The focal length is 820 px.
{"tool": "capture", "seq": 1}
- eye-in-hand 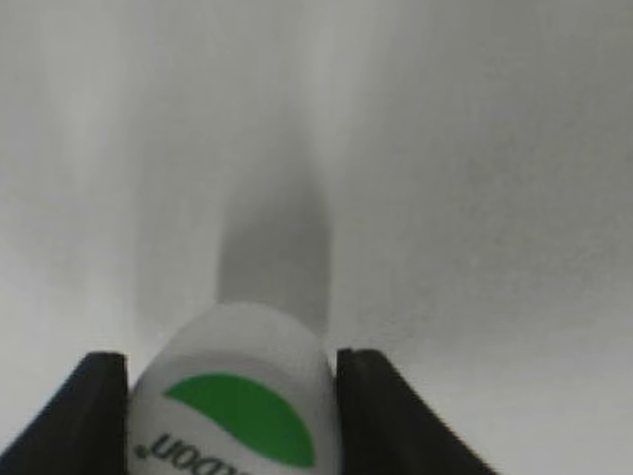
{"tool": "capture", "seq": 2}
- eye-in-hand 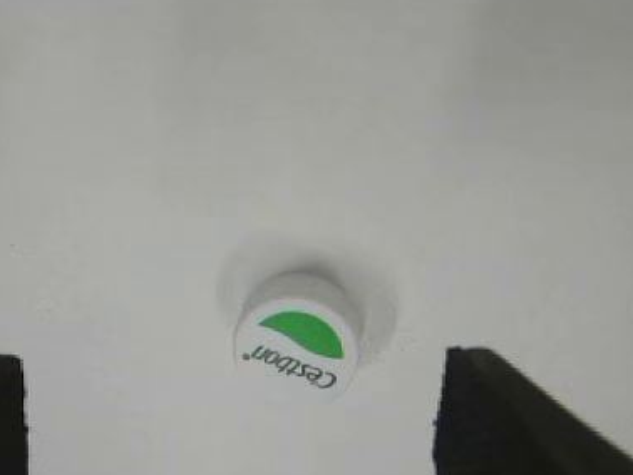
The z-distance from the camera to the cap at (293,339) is 18.9 cm.
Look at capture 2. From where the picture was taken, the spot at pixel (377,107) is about 17.3 cm away.
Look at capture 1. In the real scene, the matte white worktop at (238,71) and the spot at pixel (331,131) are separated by 1.6 cm, point to point.
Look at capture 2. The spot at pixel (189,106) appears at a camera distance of 17.8 cm.
